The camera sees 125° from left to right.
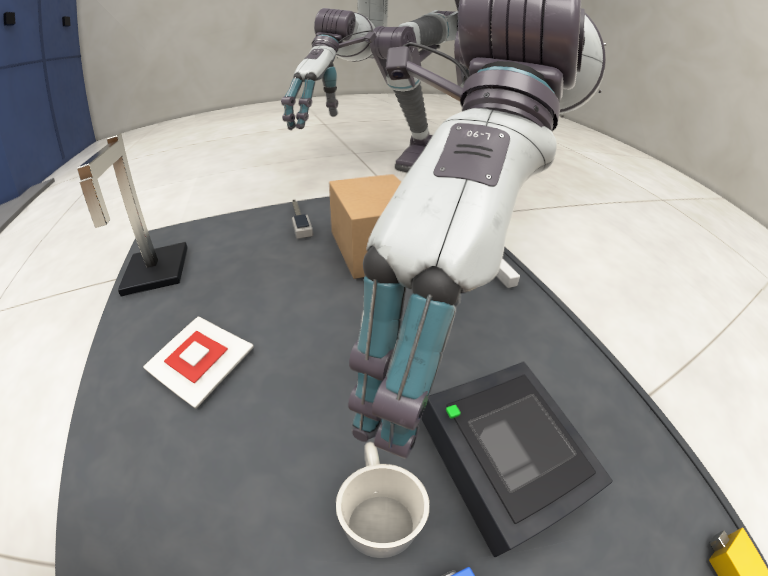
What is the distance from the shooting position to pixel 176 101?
2.25 metres

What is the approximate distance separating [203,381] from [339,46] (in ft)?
2.46

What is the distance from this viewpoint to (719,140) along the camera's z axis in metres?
1.35

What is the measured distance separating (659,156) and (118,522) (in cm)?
305.0

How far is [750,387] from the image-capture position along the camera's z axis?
40.8cm

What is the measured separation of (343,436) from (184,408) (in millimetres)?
220

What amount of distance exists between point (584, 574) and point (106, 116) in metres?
3.56

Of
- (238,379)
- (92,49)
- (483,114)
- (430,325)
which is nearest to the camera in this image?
(430,325)

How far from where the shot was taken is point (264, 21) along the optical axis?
6.936 feet

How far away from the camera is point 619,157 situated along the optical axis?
167.1cm

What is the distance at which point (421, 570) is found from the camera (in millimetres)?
266

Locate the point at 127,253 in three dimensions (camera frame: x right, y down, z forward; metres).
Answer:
(-0.641, -0.086, 0.712)

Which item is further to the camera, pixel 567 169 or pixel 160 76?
pixel 160 76

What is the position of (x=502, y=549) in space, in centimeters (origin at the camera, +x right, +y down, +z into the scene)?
(11.0, 24.3, 24.9)

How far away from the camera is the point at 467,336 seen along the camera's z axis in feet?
1.72

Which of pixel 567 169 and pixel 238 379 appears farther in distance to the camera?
pixel 567 169

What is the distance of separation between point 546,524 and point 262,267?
617 millimetres

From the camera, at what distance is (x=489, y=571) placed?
26.0 centimetres

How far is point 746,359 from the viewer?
46.5cm

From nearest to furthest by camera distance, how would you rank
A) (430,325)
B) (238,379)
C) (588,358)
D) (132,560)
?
(430,325)
(132,560)
(238,379)
(588,358)

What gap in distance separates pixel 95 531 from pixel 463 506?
1.430 ft

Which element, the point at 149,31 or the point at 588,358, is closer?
the point at 588,358

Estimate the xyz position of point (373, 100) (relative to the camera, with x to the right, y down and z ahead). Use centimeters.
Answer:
(-8.1, -145.2, 245.4)
